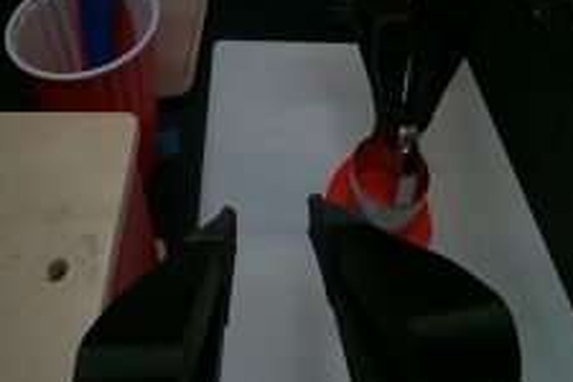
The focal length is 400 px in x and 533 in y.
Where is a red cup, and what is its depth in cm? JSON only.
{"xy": [42, 34], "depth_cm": 27.8}
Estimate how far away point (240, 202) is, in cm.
31.3
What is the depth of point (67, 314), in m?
0.157
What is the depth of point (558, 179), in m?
0.332
